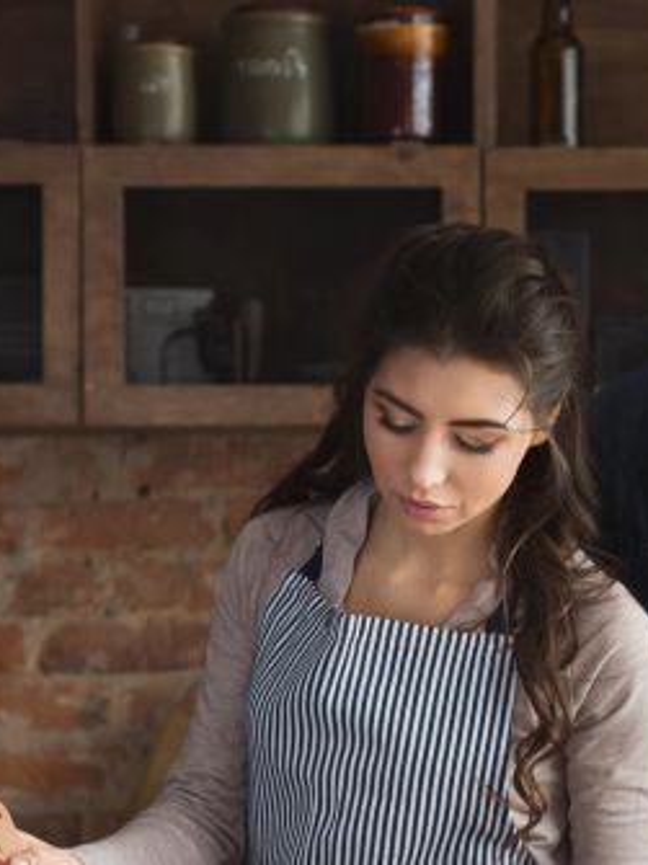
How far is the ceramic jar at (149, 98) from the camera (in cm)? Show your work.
Edge pixels: (154, 40), (154, 143)
Real size ≈ 13.1 cm
Size in the image = 143 − 40 = 103 px
Focal length ≈ 2290 px
Depth = focal length × real size / size in the image = 2290 × 13.1 / 103 = 291.3 cm
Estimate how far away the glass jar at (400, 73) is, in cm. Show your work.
Edge pixels: (400, 5), (400, 141)
Real size ≈ 17.3 cm
Size in the image = 141 − 5 = 136 px
Depth = focal length × real size / size in the image = 2290 × 17.3 / 136 = 291.3 cm
